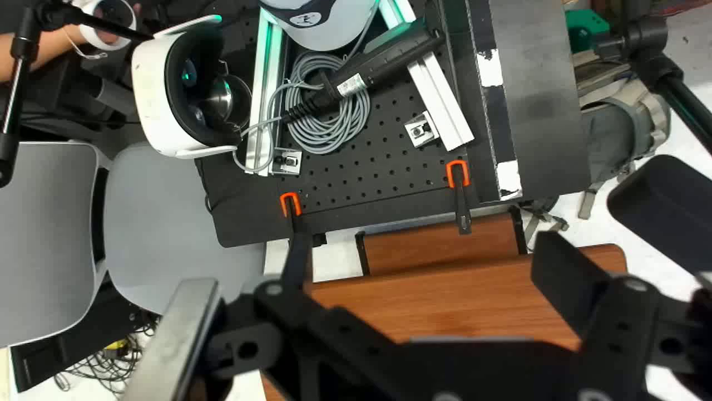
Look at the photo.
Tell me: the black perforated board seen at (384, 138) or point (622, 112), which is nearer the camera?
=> the black perforated board seen at (384, 138)
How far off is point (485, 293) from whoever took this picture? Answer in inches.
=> 24.5 inches
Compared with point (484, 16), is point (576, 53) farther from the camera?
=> yes
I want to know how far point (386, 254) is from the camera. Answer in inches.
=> 41.5 inches
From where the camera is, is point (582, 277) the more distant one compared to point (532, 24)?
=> no
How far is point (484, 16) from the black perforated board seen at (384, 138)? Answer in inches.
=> 8.5 inches
